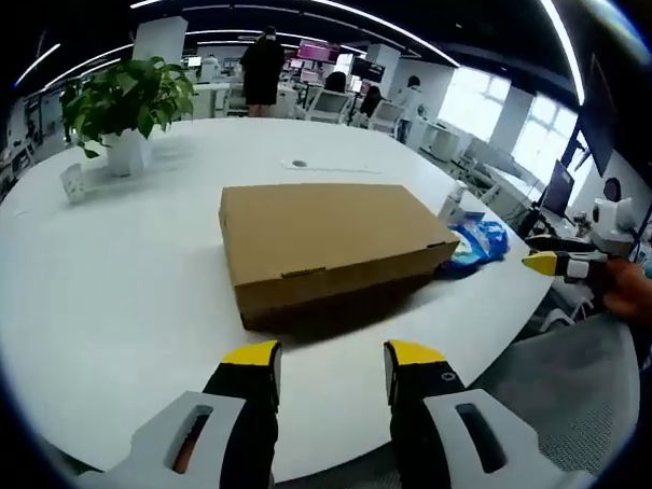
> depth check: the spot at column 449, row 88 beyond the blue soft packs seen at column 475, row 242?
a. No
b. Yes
b. Yes
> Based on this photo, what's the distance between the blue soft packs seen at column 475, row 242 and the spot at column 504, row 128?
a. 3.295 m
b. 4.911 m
b. 4.911 m
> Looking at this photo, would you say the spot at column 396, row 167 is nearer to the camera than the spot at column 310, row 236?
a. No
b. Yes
a. No
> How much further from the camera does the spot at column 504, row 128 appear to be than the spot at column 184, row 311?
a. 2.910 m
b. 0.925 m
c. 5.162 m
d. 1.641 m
a. 2.910 m
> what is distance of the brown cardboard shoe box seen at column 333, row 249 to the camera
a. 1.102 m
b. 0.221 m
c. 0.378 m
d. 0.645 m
b. 0.221 m
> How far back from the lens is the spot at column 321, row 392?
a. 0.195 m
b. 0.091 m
a. 0.195 m
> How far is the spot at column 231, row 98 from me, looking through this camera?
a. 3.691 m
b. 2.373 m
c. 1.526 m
b. 2.373 m
